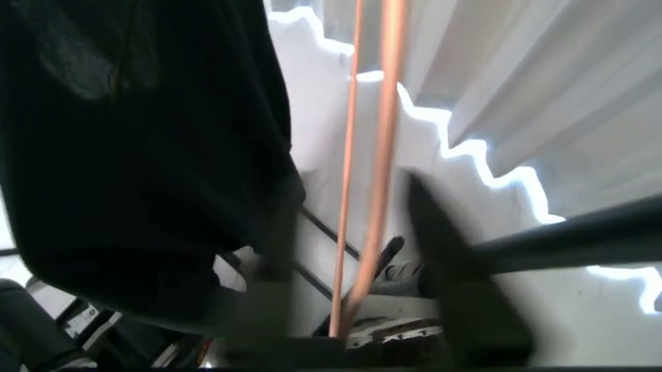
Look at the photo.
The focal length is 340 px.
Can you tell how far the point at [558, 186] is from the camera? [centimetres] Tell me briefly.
Looks like 98.5 cm.
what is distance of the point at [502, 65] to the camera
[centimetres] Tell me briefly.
Roughly 82.3 cm.
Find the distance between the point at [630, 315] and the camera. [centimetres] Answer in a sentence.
The depth is 103.6 cm.
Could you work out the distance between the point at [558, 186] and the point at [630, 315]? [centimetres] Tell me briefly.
~49.2 cm
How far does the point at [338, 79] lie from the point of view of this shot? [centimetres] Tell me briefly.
Looks like 122.3 cm.
